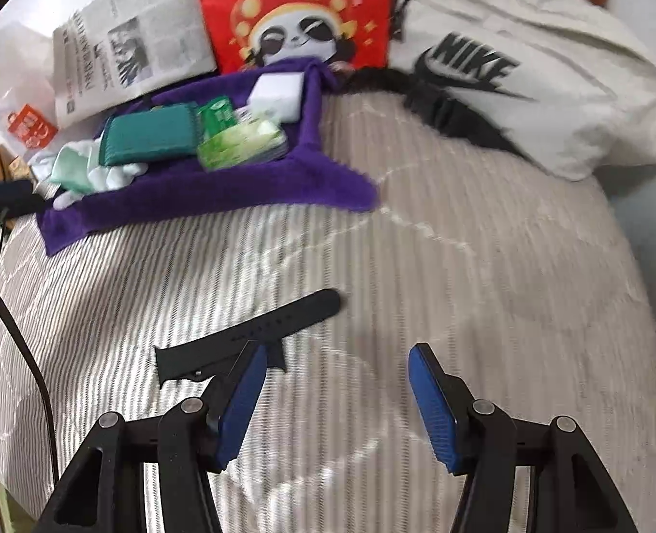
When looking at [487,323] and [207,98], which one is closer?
[487,323]

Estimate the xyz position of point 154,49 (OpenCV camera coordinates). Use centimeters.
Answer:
(-23.9, -29.5, 27.1)

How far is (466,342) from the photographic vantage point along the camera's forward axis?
0.554 feet

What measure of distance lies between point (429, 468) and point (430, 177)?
222 millimetres

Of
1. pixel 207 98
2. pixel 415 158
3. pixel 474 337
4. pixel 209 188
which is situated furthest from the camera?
pixel 207 98

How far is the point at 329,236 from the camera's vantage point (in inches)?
8.55

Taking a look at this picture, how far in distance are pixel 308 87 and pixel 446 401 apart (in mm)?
312

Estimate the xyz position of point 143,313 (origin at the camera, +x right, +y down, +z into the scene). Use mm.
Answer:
(-146, 37, 200)

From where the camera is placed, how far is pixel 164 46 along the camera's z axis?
0.889 feet

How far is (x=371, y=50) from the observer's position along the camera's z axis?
0.957ft

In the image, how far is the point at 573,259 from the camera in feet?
0.618

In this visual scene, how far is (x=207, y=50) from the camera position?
0.289m

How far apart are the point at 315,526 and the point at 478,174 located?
0.301 m

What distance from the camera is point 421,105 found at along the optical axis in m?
0.268

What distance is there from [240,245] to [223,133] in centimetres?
12.2

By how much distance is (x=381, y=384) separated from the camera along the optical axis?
6.39 inches

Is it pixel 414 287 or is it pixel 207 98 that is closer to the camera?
pixel 414 287

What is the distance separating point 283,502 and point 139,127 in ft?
1.187

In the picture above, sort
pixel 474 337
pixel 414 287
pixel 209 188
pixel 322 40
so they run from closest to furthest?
1. pixel 474 337
2. pixel 414 287
3. pixel 209 188
4. pixel 322 40

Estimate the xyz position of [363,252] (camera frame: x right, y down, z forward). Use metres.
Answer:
(0.025, -0.010, 0.208)

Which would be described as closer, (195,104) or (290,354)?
(290,354)

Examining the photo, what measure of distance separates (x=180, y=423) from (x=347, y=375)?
0.381ft

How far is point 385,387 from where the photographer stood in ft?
0.530
